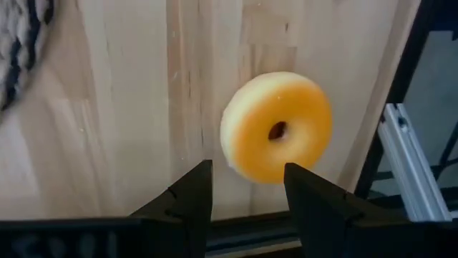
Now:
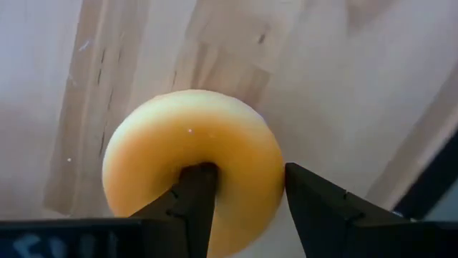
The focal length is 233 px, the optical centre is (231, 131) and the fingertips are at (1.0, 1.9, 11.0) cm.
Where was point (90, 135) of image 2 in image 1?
[192, 137]
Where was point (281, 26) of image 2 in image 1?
[296, 15]
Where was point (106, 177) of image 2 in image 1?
[234, 150]
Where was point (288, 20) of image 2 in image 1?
[299, 11]
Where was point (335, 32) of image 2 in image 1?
[327, 9]
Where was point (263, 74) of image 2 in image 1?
[292, 49]
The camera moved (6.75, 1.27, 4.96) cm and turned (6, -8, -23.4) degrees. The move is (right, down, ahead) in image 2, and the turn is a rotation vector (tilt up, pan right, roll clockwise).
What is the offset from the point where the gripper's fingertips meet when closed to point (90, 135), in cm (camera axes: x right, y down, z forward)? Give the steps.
Same point in image 1: (192, 137)
Lens distortion: small
Corrected for the turn = (192, 137) rotated by (-6, 8, 23.4) degrees = (220, 151)
Disparity in x = 220 - 90 = 130 px
Pixels from centre = 220 - 231 = -11 px
Depth = (focal length · move right - pixels from centre · move ahead) / disparity = (233 · 6.75 - (-11) · 4.96) / 130 = (1572.75 - (-54.56)) / 130 = 1627.31 / 130 = 12.5 cm
Right of the camera = (x - centre x) · depth / focal length = (90 - 231) · 12.5 / 233 = -7.6 cm
Down from the camera = (y - centre y) · depth / focal length = (135 - 131) · 12.5 / 233 = 0.2 cm
Offset = (right, down, depth) - fingertips = (-7.6, 0.2, 12.5) - (1.0, 1.9, 11.0) = (-8.6, -1.7, 1.5) cm
Would the fingertips close on that exact spot? no
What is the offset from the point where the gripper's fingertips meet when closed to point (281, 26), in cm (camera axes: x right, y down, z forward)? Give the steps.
Same point in image 1: (296, 15)
Lens distortion: small
Corrected for the turn = (296, 15) rotated by (-6, 8, 23.4) degrees = (366, 79)
Disparity in x = 366 - 281 = 85 px
Pixels from centre = 366 - 231 = 135 px
Depth = (focal length · move right - pixels from centre · move ahead) / disparity = (233 · 6.75 - 135 · 4.96) / 85 = (1572.75 - 669.6) / 85 = 903.15 / 85 = 10.6 cm
Right of the camera = (x - centre x) · depth / focal length = (281 - 231) · 10.6 / 233 = 2.3 cm
Down from the camera = (y - centre y) · depth / focal length = (26 - 131) · 10.6 / 233 = -4.8 cm
Offset = (right, down, depth) - fingertips = (2.3, -4.8, 10.6) - (1.0, 1.9, 11.0) = (1.3, -6.7, -0.4) cm
Would the fingertips close on that exact spot? no
